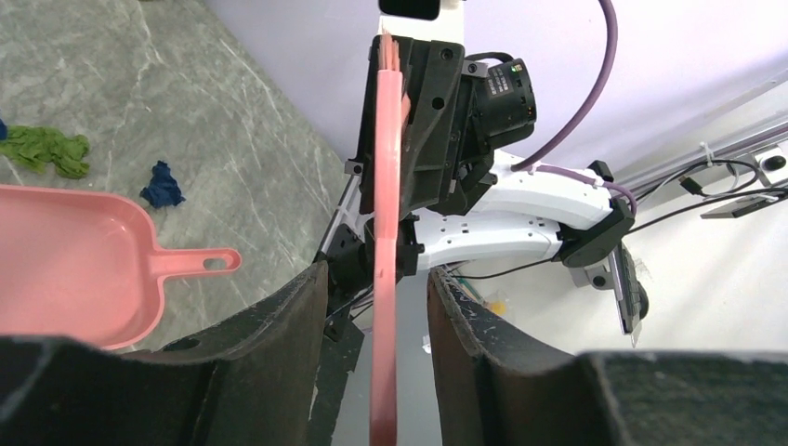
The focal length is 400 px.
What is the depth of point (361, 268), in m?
0.559
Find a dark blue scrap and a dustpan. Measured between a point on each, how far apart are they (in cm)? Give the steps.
Dark blue scrap: pixel (163, 195), depth ≈ 40.8 cm
Dustpan: pixel (85, 264), depth ≈ 34.4 cm
Offset in the image plane ≈ 7.1 cm
Depth offset = 40.8 − 34.4 = 6.4 cm
Straight-line distance = √(offset in the image plane² + depth offset²) = √(7.1² + 6.4²) = 9.6 cm
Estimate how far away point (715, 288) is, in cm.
104.4
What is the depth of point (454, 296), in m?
0.109
